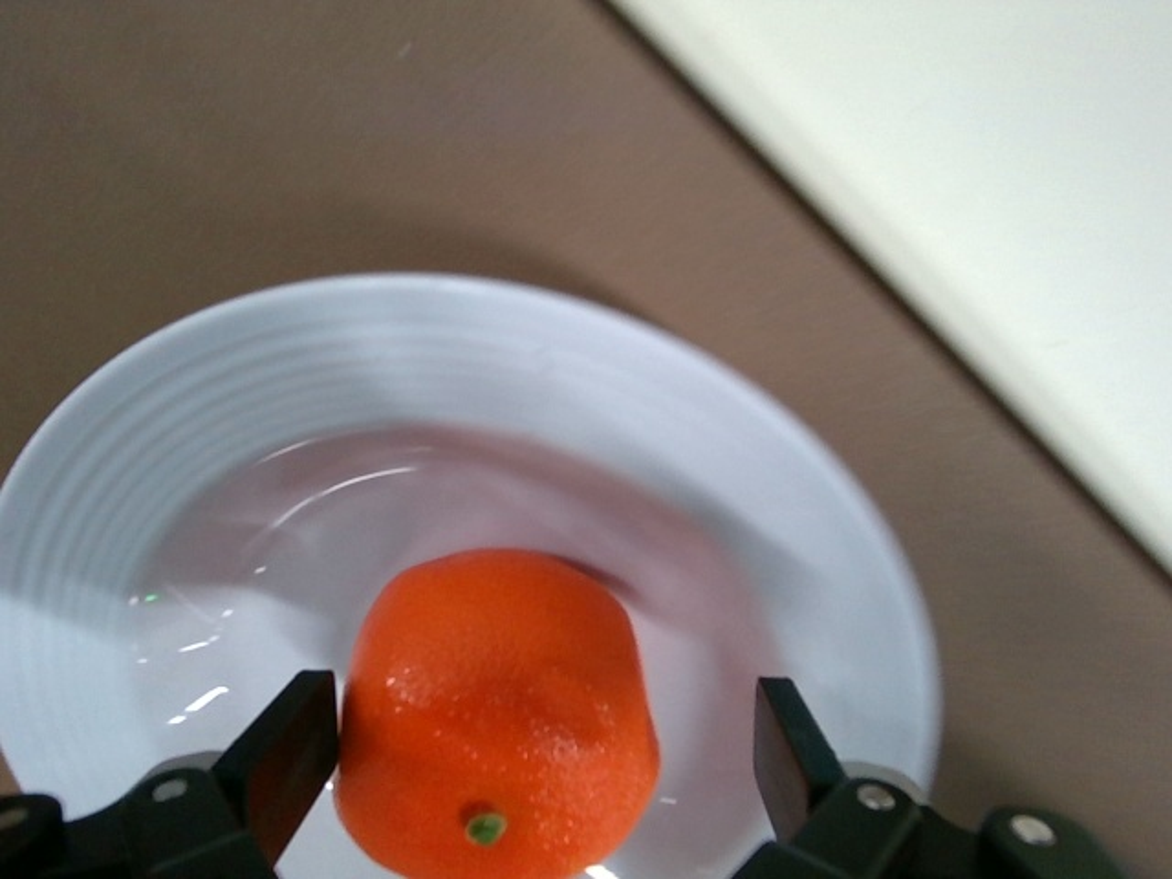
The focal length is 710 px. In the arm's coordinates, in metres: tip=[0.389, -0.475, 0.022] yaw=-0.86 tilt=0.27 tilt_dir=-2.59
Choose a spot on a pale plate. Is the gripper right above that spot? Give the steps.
Pale plate: pixel (458, 367)
Where the gripper would land: (547, 715)
Gap right in the image: about -0.013 m
Gap up in the image: about 0.083 m
Image right, in the arm's axes = (cos(yaw), sin(yaw)) = (cos(-0.86), sin(-0.86)) = (0.652, -0.758)
Image up, in the arm's axes = (-sin(yaw), cos(yaw)) = (0.758, 0.652)
Move = gap right * image right + gap up * image up = -0.013 * (0.652, -0.758) + 0.083 * (0.758, 0.652) = (0.054, 0.064) m
Goal = tip + move = (0.389, -0.475) + (0.054, 0.064) = (0.443, -0.411) m
Distance to move = sqrt(0.054^2 + 0.064^2) = 0.084 m
Lined up (within 0.02 m)? 0.084 >= 0.02, so no
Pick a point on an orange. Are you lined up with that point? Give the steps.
Orange: pixel (500, 716)
Where the gripper would land: (547, 715)
Gap right in the image: about -0.004 m
Gap up in the image: about 0.026 m
Image right, in the arm's axes = (cos(yaw), sin(yaw)) = (cos(-0.86), sin(-0.86)) = (0.652, -0.758)
Image up, in the arm's axes = (-sin(yaw), cos(yaw)) = (0.758, 0.652)
Move = gap right * image right + gap up * image up = -0.004 * (0.652, -0.758) + 0.026 * (0.758, 0.652) = (0.017, 0.020) m
Goal = tip + move = (0.389, -0.475) + (0.017, 0.020) = (0.406, -0.455) m
Distance to move = sqrt(0.017^2 + 0.020^2) = 0.026 m
Lined up (within 0.02 m)? 0.026 >= 0.02, so no
